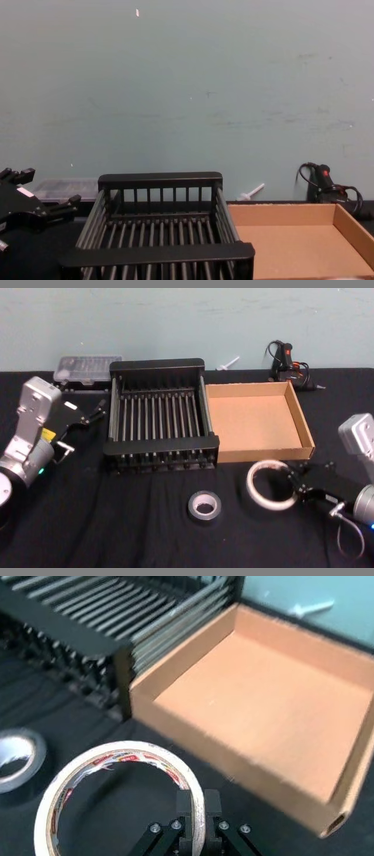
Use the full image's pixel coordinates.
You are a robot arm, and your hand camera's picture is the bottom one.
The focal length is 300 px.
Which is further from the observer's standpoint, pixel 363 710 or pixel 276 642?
pixel 276 642

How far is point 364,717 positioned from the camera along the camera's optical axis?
1.022 ft

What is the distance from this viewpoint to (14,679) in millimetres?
328

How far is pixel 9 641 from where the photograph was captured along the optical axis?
1.167 feet

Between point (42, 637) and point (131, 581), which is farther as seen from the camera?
point (131, 581)

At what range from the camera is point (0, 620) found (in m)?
0.345

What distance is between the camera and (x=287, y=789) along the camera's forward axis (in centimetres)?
22.3

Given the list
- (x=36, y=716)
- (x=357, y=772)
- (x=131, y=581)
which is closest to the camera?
(x=357, y=772)

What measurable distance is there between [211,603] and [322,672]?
0.154 m

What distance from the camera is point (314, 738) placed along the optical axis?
11.41 inches

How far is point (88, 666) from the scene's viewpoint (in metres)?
0.305

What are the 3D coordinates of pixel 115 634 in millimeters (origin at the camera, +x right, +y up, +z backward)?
(-91, 105, -384)

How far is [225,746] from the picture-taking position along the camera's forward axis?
238 mm

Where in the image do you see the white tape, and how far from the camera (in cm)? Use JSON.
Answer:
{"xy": [120, 806], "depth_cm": 23.9}

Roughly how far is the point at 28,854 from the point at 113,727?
12.2cm

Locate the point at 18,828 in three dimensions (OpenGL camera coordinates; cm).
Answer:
(-12.4, -8.3, -22.4)

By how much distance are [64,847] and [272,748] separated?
18.8 centimetres

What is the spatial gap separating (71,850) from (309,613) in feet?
1.403
